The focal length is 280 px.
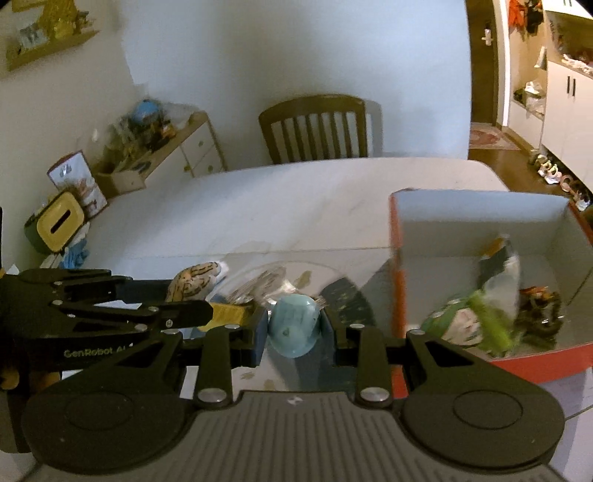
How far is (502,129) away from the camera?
6.920 feet

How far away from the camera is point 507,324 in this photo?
0.241 m

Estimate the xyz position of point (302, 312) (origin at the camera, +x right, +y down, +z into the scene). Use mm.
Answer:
(5, 32, 136)

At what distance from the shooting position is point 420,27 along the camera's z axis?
0.794m

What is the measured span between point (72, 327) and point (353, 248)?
0.374 meters

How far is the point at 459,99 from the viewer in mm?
984

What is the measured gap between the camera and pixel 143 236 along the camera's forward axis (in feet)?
1.902

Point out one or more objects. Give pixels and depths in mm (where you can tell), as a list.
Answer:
- red-and-white open cardboard box (398, 297)
- pale blue rounded plastic toy (294, 326): 132 mm

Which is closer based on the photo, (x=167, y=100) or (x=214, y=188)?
(x=214, y=188)

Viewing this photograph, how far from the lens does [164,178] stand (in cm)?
91.4

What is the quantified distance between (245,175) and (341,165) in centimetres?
23.6

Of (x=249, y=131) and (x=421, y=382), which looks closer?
(x=421, y=382)

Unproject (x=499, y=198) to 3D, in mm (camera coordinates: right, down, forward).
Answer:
(259, -63, 275)

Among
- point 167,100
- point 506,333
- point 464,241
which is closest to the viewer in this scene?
point 506,333

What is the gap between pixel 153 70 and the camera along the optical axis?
104.5 cm

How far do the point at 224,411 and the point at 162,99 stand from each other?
1.511 meters

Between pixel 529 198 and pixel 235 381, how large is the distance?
1.434 ft

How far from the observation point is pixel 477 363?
6.1 cm
